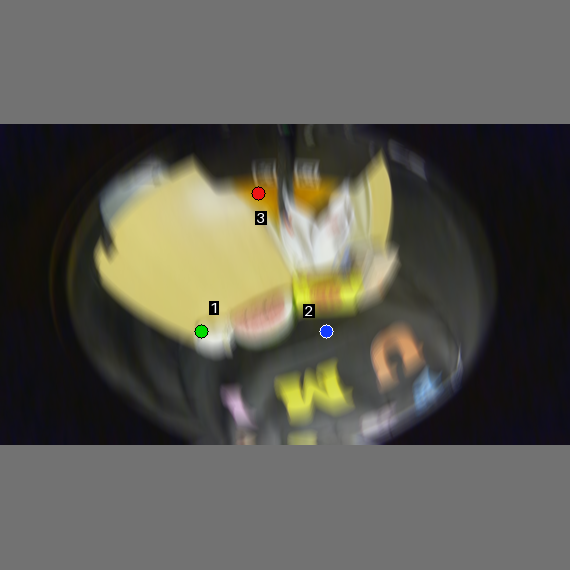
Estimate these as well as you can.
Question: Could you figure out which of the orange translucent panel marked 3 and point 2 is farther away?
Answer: point 2

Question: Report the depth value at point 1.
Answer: about 52.1 centimeters

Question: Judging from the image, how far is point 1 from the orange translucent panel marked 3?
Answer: about 63.3 centimeters

